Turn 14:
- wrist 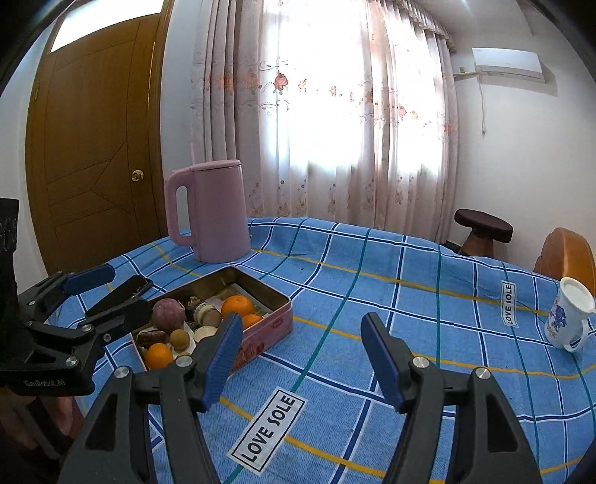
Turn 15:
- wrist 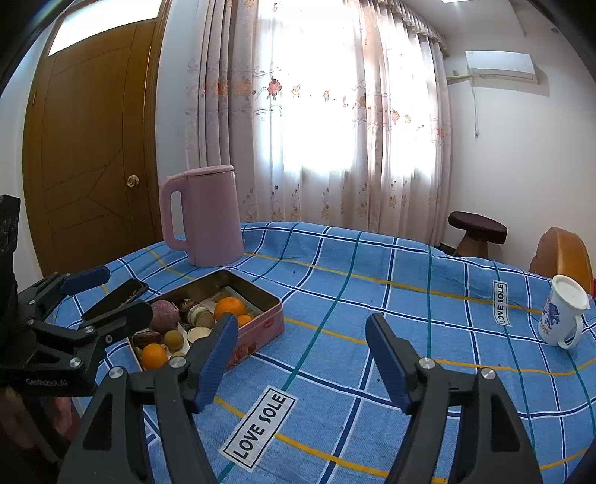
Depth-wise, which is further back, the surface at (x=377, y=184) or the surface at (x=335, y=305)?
The surface at (x=377, y=184)
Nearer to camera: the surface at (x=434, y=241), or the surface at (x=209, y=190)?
The surface at (x=209, y=190)
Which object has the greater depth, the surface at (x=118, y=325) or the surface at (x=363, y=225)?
The surface at (x=363, y=225)
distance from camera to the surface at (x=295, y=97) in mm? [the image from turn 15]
1010 millimeters
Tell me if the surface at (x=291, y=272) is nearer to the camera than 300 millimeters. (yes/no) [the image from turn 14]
No
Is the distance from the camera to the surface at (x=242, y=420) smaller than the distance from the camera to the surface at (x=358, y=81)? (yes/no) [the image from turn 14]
Yes
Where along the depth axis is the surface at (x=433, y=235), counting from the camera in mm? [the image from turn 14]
2038 millimeters
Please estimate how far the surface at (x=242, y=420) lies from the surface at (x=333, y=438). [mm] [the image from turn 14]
89 millimeters
